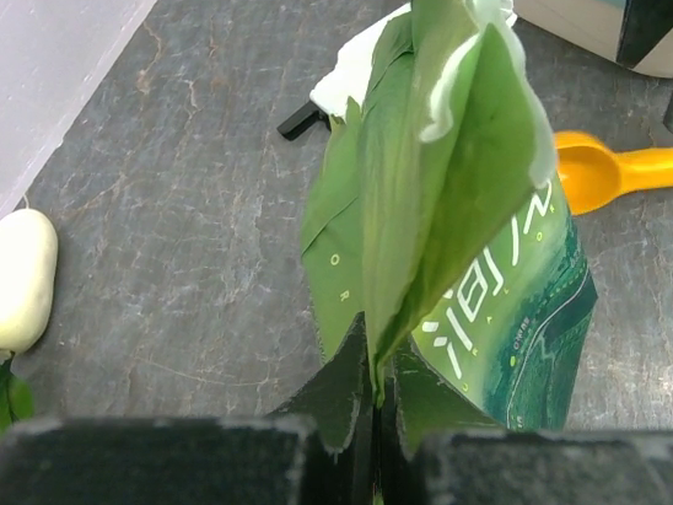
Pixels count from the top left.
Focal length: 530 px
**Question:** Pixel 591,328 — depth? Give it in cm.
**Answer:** 34.5 centimetres.

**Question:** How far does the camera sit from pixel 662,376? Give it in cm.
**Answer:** 32.0 centimetres.

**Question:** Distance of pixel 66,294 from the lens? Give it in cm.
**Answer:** 48.5 centimetres.

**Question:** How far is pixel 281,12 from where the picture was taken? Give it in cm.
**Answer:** 55.4 centimetres.

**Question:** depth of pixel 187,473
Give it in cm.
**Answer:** 3.3 centimetres.

